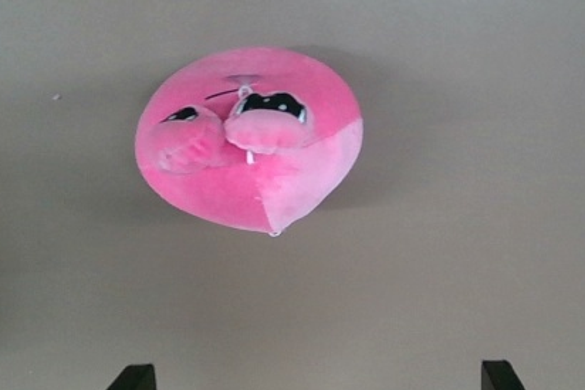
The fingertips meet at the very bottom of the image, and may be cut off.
How much should the claw move across and up or down to aim at the toy?
[a] 5.5 centimeters to the right; 6.2 centimeters down
[b] 5.5 centimeters to the left; 6.2 centimeters up
[c] 5.5 centimeters to the left; 6.2 centimeters down
[d] 5.5 centimeters to the right; 6.2 centimeters up
b
How far to go forward till I'm level with the toy?
[a] 19.7 centimeters
[b] 12.2 centimeters
a
